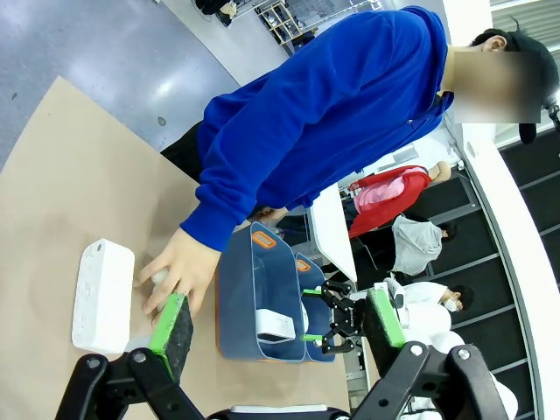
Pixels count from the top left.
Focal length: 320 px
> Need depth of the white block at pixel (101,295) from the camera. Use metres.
roughly 0.310 m
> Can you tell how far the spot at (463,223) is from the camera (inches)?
roughly 150.7 in
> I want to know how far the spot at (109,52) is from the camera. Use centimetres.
roughly 156.3 cm
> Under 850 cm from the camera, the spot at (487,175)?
yes
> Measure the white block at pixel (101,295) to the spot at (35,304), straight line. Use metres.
roughly 0.095 m
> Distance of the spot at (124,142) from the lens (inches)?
roughly 20.0 in
